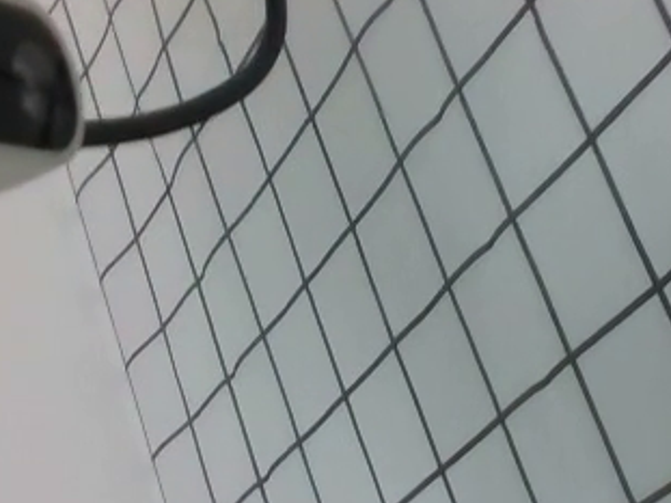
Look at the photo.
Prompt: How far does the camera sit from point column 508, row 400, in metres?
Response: 0.520

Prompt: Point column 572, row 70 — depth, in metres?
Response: 0.495

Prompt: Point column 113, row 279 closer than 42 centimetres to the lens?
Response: no

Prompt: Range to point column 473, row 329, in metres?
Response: 0.542

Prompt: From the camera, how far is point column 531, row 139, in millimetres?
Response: 515

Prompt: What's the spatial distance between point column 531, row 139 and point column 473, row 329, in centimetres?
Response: 8.4

